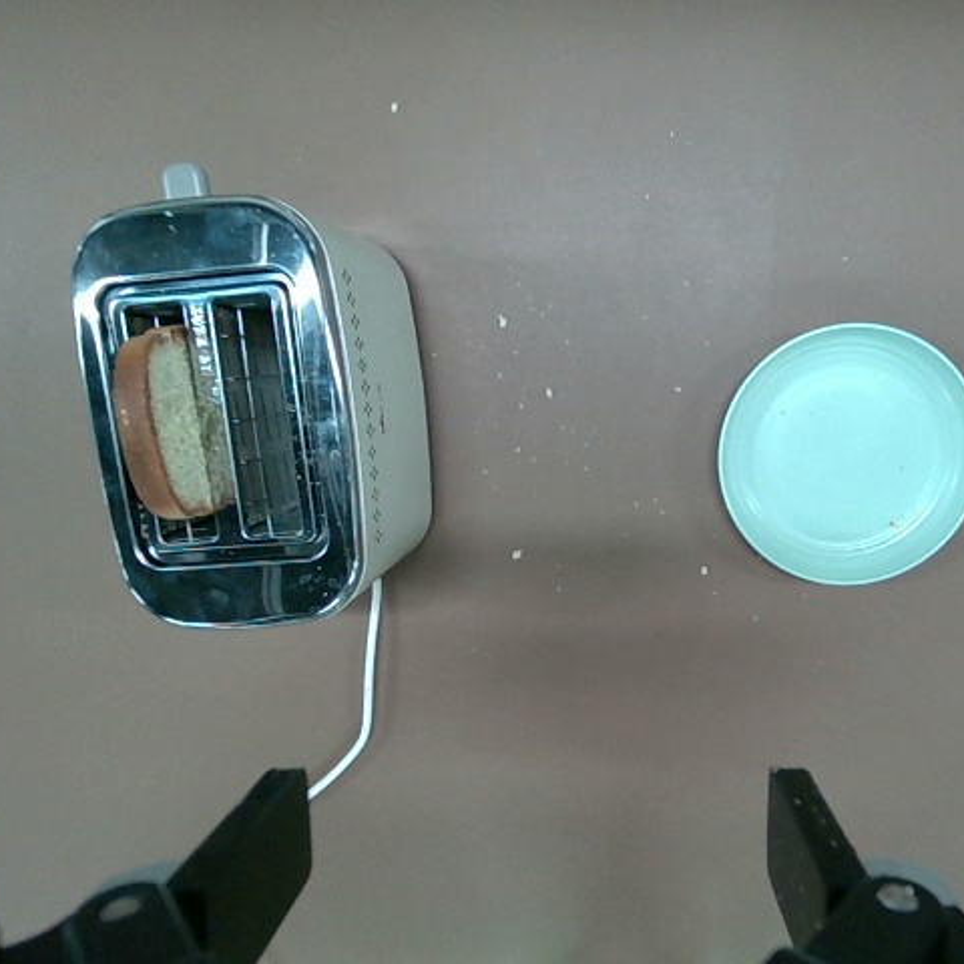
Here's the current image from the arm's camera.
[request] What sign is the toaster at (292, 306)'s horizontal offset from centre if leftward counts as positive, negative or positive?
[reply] Positive
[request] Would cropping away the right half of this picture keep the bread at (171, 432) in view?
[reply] Yes
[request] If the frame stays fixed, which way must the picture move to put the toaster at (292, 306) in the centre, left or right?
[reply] Right
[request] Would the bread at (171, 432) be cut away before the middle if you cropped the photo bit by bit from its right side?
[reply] No
